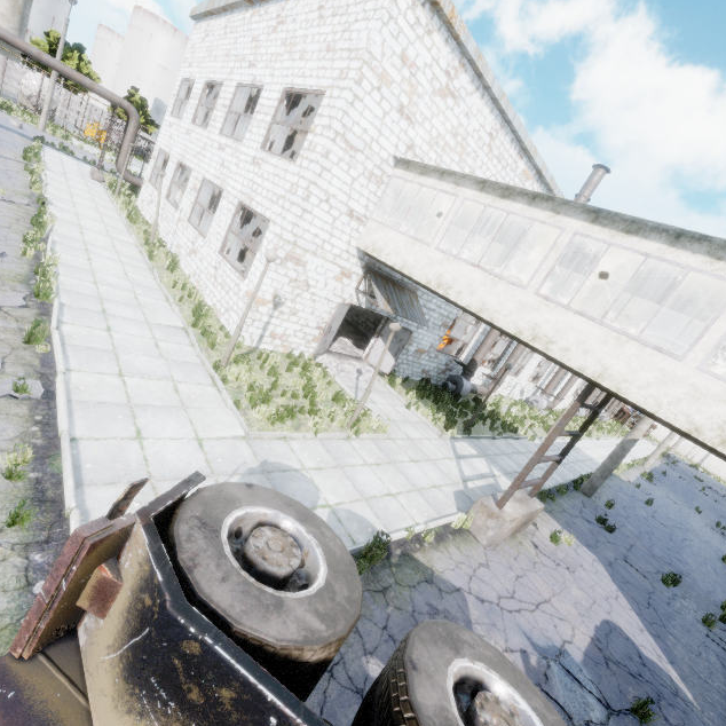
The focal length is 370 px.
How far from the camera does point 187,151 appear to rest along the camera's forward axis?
18.3 meters

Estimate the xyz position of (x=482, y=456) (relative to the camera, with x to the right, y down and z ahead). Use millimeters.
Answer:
(4597, 3584, 14051)

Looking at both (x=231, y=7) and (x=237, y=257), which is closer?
(x=231, y=7)

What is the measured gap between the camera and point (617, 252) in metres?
9.99

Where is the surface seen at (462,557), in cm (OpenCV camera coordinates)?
(212, 415, 782)

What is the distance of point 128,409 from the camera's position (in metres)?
6.79

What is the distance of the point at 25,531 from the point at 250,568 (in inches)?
151

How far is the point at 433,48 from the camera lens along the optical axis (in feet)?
34.8

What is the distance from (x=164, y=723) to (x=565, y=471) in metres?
20.1

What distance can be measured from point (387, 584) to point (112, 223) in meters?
19.3

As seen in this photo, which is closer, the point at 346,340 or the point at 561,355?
the point at 561,355

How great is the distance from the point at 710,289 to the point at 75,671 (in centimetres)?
1245

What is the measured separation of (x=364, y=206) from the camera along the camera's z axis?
39.6 ft

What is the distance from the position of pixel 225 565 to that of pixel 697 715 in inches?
416

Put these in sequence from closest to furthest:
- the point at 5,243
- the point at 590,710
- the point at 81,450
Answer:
the point at 81,450
the point at 590,710
the point at 5,243

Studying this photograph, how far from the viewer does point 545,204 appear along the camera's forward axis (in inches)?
332

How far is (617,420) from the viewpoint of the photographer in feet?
201

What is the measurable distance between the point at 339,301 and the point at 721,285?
1051cm

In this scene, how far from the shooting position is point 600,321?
24.1ft

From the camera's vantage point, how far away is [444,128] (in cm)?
1227

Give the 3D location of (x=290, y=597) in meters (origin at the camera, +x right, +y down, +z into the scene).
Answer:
(-0.39, 1.27, 1.98)

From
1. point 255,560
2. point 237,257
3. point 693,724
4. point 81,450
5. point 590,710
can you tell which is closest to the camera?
point 255,560

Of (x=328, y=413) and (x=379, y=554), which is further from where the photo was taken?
(x=328, y=413)
